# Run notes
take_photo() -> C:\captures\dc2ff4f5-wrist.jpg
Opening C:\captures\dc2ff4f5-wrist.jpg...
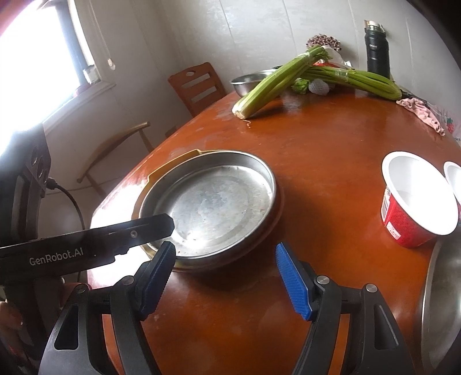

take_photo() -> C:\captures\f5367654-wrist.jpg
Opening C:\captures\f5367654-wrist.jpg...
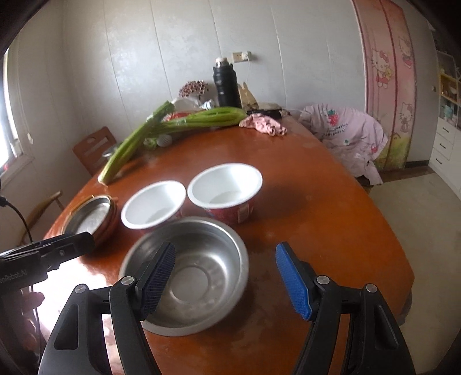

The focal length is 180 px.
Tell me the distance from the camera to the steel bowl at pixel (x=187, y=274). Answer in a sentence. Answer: The depth is 20.3 cm.
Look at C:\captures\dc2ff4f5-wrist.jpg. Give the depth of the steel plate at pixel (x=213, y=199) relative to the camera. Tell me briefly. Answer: Somewhere near 17.9 cm.
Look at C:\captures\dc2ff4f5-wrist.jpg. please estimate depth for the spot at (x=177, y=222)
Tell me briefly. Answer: Around 17.4 cm.
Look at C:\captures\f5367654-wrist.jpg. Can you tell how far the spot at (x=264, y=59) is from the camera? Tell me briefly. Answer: Estimated at 89.8 cm.
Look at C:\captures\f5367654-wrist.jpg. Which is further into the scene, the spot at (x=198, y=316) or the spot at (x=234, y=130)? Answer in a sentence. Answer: The spot at (x=234, y=130) is the more distant one.
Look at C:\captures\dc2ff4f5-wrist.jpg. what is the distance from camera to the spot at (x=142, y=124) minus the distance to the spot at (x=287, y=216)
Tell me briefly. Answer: By about 63.1 cm.
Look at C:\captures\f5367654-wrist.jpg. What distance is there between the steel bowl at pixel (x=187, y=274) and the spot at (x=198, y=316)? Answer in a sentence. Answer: The distance is about 5.9 cm.
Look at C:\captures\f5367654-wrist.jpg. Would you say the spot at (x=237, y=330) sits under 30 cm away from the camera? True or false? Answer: true
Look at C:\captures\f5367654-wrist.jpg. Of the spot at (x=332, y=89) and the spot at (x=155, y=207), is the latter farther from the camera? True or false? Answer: false
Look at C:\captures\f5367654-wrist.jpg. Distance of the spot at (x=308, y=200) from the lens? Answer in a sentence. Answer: It's 27.2 cm away.
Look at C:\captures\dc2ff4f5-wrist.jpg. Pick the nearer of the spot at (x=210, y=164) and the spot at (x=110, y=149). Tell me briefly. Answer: The spot at (x=210, y=164), by the look of it.
